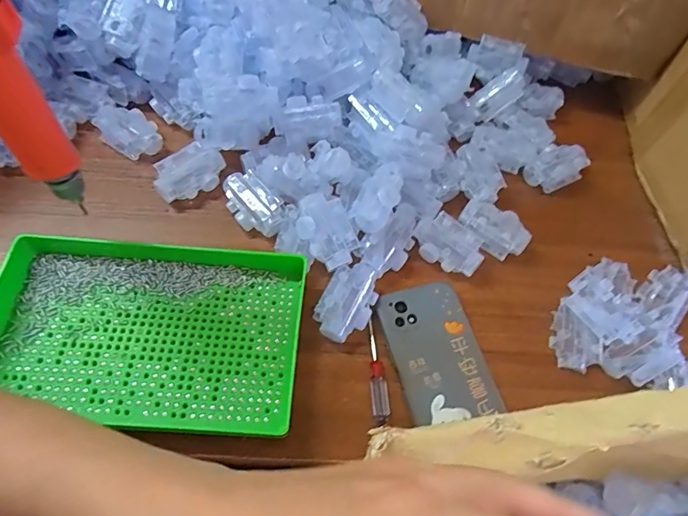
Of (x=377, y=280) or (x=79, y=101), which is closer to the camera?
(x=377, y=280)

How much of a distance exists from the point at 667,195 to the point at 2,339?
0.631m

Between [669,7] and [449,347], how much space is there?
39.6 cm

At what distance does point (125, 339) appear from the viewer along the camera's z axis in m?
0.363

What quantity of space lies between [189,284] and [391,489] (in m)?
0.285

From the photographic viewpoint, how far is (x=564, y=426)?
10.55 inches

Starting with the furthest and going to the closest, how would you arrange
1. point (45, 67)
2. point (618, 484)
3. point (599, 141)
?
point (599, 141), point (45, 67), point (618, 484)

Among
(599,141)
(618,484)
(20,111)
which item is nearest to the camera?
(20,111)

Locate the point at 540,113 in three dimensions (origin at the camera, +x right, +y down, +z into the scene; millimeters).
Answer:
(236, -173, 518)

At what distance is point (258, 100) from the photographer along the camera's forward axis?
16.70 inches

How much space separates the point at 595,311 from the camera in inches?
15.56

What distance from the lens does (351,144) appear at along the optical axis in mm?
466

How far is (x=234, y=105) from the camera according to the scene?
0.422m

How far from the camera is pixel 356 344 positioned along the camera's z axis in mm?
386

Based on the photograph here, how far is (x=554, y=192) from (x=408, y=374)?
0.271 meters

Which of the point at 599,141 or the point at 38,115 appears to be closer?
the point at 38,115

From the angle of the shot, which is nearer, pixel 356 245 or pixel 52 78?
pixel 356 245

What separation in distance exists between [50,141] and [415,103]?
0.996 ft

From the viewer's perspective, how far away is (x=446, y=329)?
0.388 meters

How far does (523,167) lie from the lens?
1.576 ft

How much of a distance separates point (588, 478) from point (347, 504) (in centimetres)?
27.5

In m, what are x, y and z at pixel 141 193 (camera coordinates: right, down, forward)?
(-0.203, -0.064, 0.443)

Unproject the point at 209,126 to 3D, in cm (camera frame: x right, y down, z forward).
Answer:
(-13.8, -13.5, 45.3)
